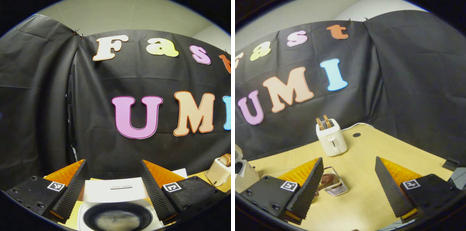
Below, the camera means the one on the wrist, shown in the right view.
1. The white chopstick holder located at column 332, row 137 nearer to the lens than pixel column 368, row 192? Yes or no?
no
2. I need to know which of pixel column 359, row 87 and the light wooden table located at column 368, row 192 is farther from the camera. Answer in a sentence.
Of pixel column 359, row 87 and the light wooden table located at column 368, row 192, the one with the larger depth is pixel column 359, row 87.
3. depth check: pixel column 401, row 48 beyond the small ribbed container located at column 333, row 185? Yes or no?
yes
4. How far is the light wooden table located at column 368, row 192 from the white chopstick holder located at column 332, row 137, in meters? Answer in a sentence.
The actual distance between the light wooden table located at column 368, row 192 and the white chopstick holder located at column 332, row 137 is close to 0.330 meters.
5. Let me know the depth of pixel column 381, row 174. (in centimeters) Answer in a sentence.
The camera is separated from pixel column 381, row 174 by 10.5 centimeters.
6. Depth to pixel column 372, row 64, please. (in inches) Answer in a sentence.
The depth of pixel column 372, row 64 is 34.4 inches.
